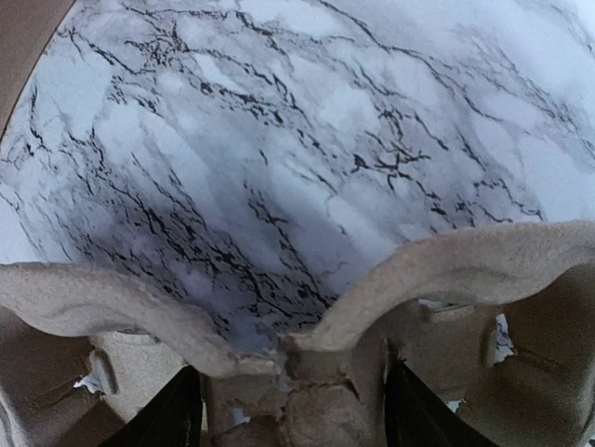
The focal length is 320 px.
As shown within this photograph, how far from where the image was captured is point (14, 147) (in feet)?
0.314

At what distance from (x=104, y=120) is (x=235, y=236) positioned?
0.204 ft

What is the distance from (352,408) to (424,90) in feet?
0.317

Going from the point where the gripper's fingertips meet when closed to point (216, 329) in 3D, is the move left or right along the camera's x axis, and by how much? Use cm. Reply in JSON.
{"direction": "left", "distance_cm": 2.6}

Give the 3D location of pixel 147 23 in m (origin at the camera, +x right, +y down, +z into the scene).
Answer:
(-0.051, -0.071, 0.093)

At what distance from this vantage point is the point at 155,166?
97mm

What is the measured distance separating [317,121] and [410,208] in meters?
0.040

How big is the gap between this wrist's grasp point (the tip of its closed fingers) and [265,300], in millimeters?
29

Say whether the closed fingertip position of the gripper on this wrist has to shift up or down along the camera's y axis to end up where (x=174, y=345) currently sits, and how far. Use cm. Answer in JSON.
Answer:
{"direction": "up", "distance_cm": 2.6}

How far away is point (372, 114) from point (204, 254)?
0.069m

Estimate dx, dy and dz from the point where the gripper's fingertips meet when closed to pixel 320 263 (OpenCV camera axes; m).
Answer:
(0.008, -0.039, 0.006)

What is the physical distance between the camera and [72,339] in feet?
0.284

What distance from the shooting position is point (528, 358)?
8.3 cm

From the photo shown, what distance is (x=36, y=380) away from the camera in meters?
0.071

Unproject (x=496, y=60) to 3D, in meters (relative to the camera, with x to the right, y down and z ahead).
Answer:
(0.078, -0.060, 0.093)

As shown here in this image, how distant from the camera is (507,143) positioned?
0.315 ft

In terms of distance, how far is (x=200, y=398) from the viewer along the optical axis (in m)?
0.087

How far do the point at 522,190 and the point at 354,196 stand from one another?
67 mm

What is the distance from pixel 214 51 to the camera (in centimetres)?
9.4

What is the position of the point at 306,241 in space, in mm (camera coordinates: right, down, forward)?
(5, 6, 99)

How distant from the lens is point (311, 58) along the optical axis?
94mm

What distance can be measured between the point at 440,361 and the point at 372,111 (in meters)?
0.086
